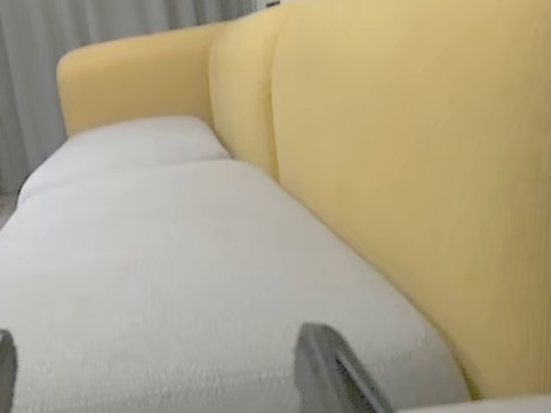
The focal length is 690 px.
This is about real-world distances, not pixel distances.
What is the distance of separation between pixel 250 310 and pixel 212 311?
37 millimetres

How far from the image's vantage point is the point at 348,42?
39.24 inches

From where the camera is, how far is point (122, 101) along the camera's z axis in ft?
8.97

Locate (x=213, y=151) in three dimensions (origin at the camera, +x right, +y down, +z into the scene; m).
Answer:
(-0.161, -0.140, 1.811)

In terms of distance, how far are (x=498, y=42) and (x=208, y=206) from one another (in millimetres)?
580

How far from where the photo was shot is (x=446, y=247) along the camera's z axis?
0.69 meters

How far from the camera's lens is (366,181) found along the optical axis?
93.2cm

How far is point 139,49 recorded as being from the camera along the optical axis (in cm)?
273.4

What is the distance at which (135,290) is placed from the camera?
28.44 inches

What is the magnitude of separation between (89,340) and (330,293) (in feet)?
0.81

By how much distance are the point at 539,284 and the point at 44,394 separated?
41.3 cm

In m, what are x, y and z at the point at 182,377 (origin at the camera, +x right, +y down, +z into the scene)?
(-0.078, 0.146, 0.576)

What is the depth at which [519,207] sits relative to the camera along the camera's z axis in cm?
58.2

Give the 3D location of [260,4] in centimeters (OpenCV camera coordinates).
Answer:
(-8.9, -95.2, 347.0)

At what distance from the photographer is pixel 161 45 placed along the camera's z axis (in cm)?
274.2

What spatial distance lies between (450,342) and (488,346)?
0.05 metres

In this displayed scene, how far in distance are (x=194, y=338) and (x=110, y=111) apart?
2251 mm

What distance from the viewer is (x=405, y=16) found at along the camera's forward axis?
31.43 inches
